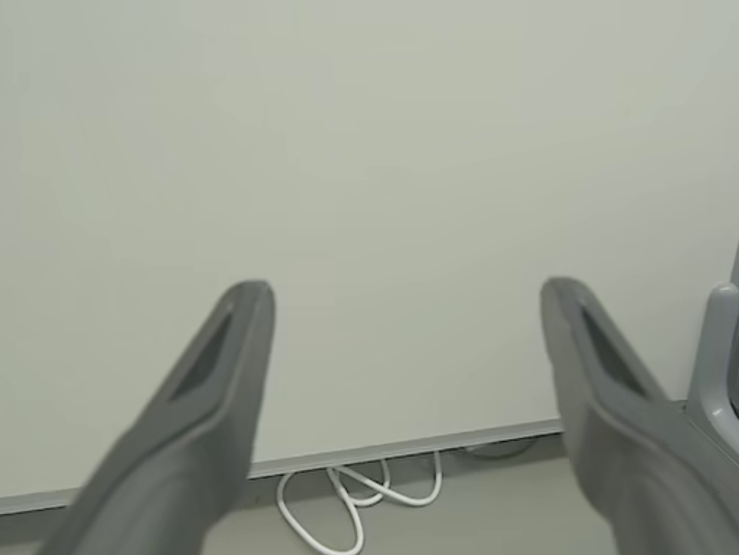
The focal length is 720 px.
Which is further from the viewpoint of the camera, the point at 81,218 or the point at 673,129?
the point at 673,129

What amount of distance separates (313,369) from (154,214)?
23.1 cm

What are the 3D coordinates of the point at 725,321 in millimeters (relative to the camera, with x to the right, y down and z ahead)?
(437, 54, 848)

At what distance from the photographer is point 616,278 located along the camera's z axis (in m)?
0.795

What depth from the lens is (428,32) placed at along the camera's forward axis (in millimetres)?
641

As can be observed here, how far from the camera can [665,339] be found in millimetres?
848

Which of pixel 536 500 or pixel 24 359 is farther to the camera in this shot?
pixel 536 500

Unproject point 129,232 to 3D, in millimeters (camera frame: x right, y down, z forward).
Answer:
(-217, -42, 672)

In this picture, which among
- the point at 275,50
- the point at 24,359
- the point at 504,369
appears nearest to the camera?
the point at 275,50

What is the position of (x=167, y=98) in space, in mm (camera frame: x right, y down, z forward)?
(-173, -155, 628)

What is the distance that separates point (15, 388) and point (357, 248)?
356mm

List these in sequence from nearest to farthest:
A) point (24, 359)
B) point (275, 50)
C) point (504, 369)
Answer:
point (275, 50), point (24, 359), point (504, 369)

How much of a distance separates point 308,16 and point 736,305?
605mm

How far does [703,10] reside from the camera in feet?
2.228

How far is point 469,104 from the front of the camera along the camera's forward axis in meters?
0.677

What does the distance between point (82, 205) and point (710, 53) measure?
628 millimetres

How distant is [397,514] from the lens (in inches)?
33.20

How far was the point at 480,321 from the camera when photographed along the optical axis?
78.5 cm

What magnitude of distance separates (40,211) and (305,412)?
13.06 inches

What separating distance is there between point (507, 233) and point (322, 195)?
199 millimetres

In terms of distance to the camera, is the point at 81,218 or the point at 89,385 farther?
the point at 89,385

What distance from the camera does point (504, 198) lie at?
726 mm

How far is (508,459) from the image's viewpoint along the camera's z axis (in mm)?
927
